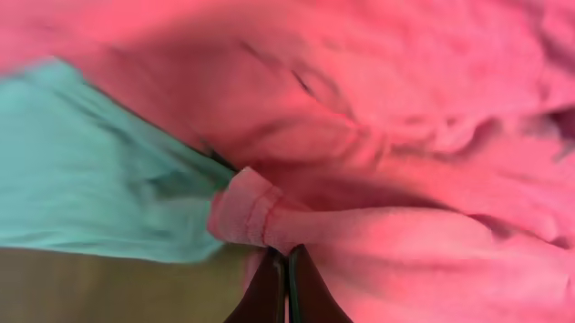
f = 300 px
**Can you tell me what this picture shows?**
It shows a slightly blurry close-up of rumpled pinkish-red cloth beside a light teal cloth, with the dark tips of a gripper at the bottom edge.

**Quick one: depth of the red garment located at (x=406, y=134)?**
19.1 cm.

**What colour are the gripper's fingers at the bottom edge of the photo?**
Black

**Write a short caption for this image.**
A black gripper reaches towards crumpled pink-red and teal fabric.

